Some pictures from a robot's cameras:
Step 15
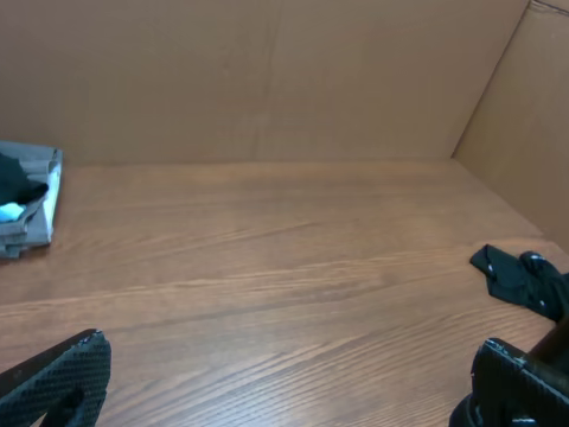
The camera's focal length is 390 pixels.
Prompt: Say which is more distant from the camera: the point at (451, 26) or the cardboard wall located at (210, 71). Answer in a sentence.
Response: It would be the point at (451, 26).

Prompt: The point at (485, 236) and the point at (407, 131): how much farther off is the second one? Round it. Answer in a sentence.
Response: Depth difference is 19cm.

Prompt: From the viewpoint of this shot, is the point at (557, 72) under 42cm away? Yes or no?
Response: No.

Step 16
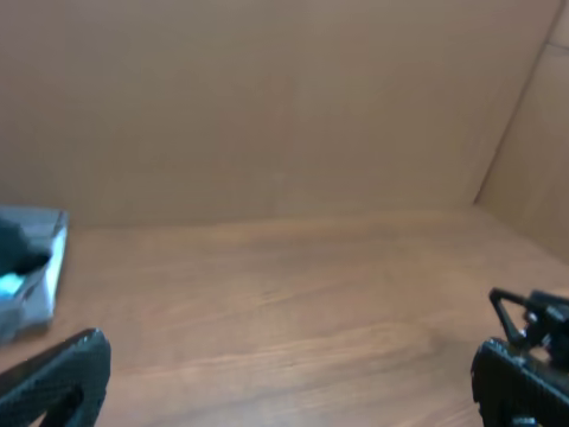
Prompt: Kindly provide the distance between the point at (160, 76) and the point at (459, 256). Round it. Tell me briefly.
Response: Just about 75cm.

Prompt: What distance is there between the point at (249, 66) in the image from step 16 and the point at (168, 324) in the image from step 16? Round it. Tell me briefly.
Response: Roughly 47cm in a straight line.

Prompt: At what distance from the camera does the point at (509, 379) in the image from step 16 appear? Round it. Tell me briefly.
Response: Around 8cm.

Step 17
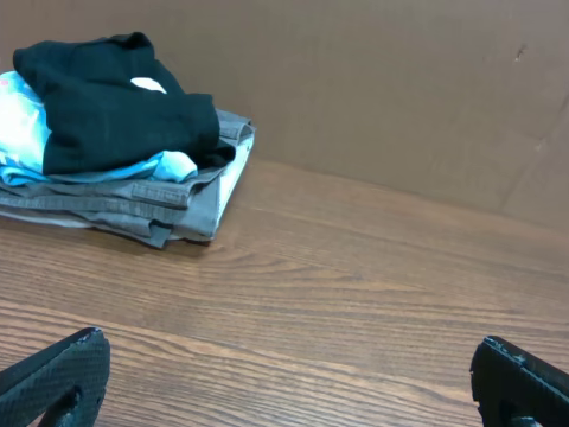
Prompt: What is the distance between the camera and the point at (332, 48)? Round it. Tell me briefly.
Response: Somewhere near 52cm.

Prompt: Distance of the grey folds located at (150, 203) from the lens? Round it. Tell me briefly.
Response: Approximately 34cm.

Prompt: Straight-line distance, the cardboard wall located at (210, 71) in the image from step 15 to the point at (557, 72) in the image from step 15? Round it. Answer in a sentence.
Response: I'd say 84cm.

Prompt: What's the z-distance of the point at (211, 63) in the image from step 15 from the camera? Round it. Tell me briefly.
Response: 80cm.

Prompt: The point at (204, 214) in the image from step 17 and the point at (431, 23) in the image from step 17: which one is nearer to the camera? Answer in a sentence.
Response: The point at (204, 214) in the image from step 17 is nearer the lens.

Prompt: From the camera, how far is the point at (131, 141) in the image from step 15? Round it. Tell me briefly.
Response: Around 85cm.

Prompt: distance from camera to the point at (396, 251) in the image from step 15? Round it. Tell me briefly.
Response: Roughly 82cm.

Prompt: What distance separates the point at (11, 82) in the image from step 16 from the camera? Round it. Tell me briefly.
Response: Roughly 60cm.

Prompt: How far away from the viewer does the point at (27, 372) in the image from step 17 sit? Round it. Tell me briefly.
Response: About 7cm.

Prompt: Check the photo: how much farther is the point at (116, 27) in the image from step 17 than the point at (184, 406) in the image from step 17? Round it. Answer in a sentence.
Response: It's 28cm farther away.

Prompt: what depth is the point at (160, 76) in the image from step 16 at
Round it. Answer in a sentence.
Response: Its depth is about 67cm.

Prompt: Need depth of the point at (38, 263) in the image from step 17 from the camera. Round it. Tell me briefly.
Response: About 33cm.

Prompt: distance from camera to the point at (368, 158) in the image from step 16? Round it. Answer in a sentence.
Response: It's roughly 94cm from the lens.

